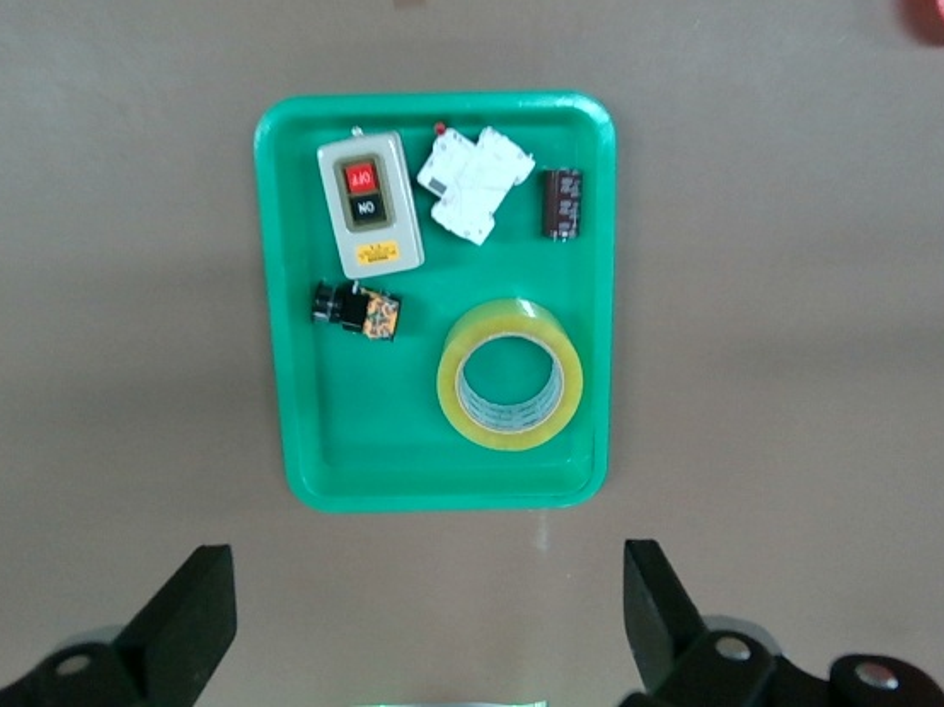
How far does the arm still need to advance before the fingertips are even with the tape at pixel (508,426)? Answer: Still 351 mm.
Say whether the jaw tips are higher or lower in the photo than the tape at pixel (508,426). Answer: The jaw tips are lower in the photo.
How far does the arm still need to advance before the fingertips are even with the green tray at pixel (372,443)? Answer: Still 395 mm.
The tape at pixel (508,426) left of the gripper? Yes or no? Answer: No
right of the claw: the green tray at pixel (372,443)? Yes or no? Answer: No
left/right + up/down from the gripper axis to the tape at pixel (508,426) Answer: Go 37 mm right and 64 mm down.
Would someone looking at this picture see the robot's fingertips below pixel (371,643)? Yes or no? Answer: No.
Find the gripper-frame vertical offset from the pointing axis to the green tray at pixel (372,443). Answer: Move the gripper 91 mm down.
